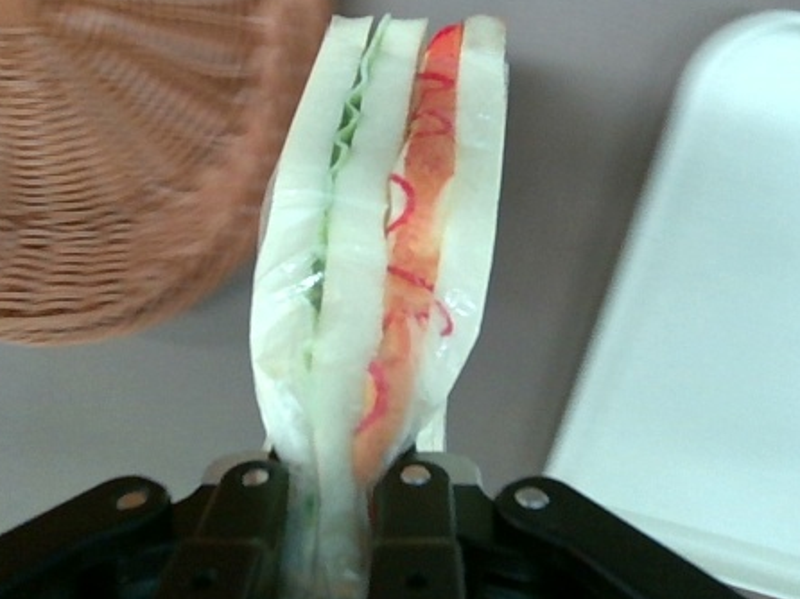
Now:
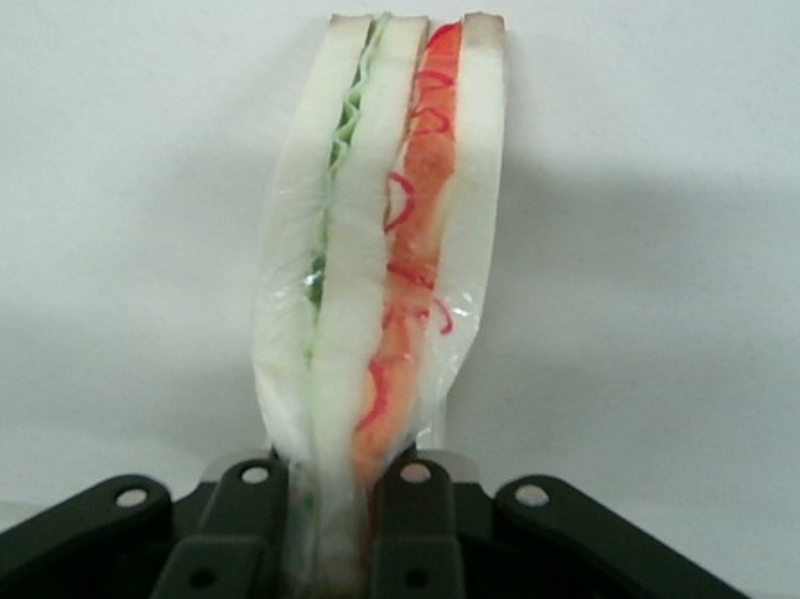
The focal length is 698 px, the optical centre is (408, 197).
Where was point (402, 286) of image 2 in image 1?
moved
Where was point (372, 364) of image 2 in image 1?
moved
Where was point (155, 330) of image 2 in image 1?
[788, 426]
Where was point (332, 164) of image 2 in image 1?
moved
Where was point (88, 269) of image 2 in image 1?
[757, 384]
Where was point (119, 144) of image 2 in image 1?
out of view
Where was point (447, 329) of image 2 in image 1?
moved
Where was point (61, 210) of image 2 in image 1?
[753, 346]
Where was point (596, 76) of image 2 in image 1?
out of view
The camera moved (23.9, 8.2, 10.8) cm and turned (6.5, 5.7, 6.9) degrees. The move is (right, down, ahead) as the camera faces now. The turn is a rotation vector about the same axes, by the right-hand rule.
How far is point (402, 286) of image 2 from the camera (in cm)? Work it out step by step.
In image 1: it moved, so can't triangulate
Estimated depth ≈ 13.5 cm
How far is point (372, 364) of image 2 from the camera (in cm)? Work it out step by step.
In image 1: it moved, so can't triangulate
Estimated depth ≈ 12.7 cm
